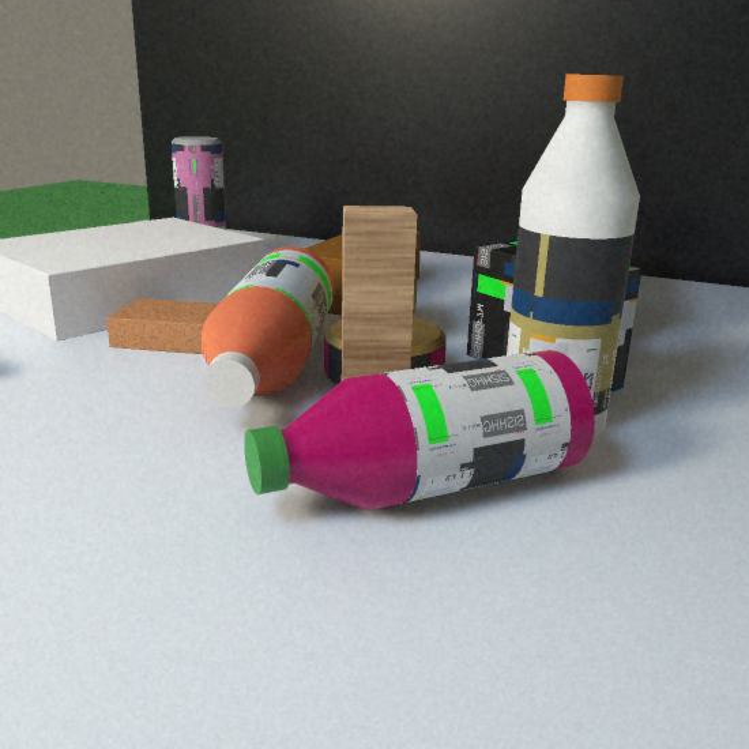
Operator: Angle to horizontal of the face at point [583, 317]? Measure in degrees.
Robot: 90
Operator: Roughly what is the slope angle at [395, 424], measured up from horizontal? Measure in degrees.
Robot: 51
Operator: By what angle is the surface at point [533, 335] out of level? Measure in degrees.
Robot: 90
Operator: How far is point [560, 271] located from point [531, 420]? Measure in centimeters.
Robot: 9.4
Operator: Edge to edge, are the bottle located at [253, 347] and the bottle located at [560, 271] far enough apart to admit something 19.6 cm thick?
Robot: No.
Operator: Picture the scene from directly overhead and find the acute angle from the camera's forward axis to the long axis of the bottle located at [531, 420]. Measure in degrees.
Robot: 66
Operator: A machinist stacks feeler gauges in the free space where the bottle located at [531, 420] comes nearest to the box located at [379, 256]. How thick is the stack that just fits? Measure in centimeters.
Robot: 3.4
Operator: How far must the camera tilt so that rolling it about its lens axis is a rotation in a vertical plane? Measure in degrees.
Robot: 22
